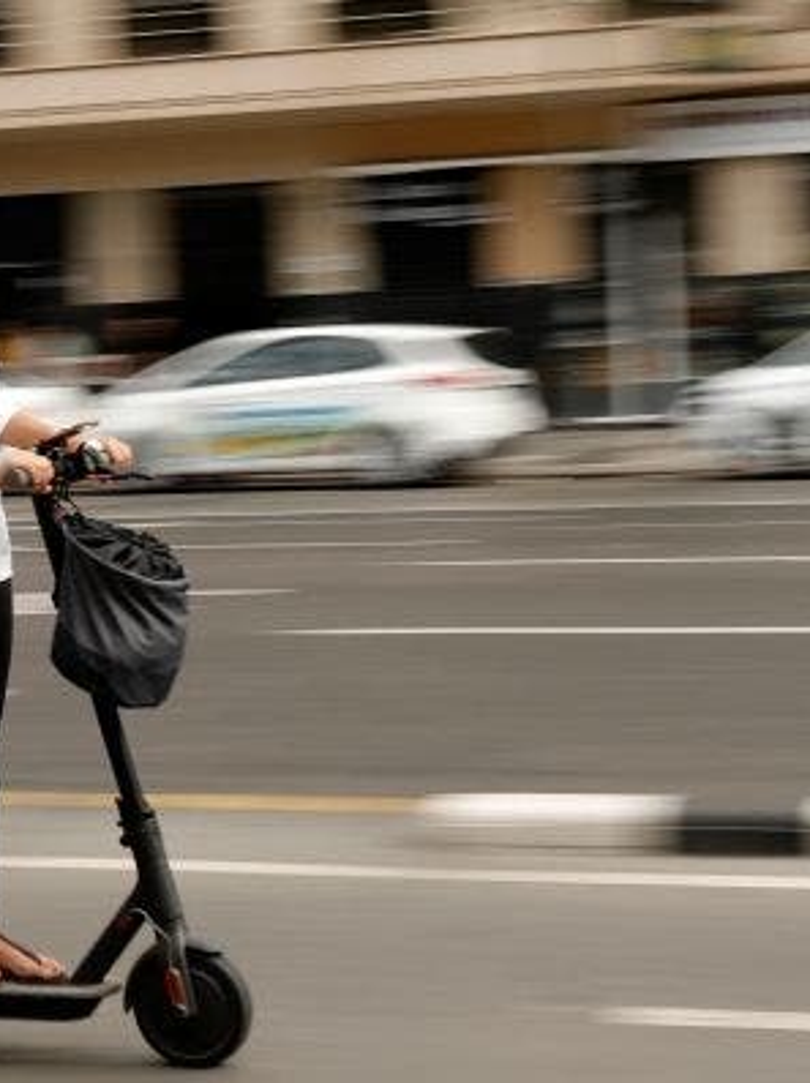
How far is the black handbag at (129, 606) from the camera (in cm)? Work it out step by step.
Edges: (122, 524), (122, 707)
True size ~ 31.5 cm
Size in pixels = 707 - 524 = 183 px
Focal length ~ 2550 px
Distance = focal length * true size / size in pixels = 2550 * 31.5 / 183 = 438.9 cm
